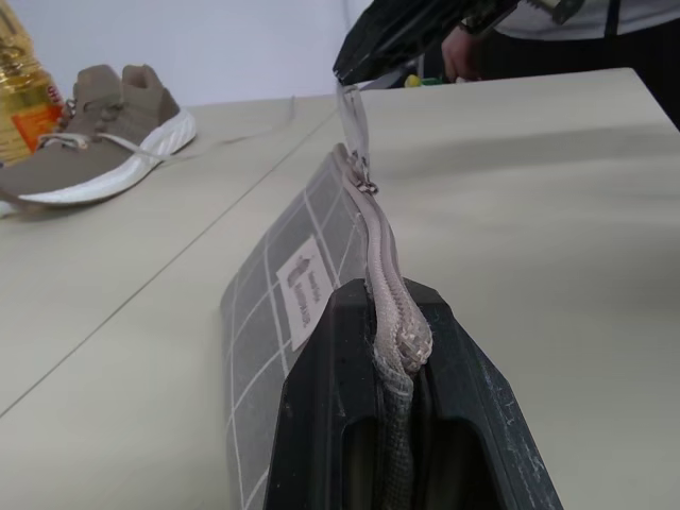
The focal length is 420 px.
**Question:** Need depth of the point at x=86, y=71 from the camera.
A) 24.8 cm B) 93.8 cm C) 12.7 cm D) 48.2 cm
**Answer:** D

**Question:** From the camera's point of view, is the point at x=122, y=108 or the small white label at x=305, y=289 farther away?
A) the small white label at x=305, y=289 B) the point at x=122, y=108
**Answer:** B

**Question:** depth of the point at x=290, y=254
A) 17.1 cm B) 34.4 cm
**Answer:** A

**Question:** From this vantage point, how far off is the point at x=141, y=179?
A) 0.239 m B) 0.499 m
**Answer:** B

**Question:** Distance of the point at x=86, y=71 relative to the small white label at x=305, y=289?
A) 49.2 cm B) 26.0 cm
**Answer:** A

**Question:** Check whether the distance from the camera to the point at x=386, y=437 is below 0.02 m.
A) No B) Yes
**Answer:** A

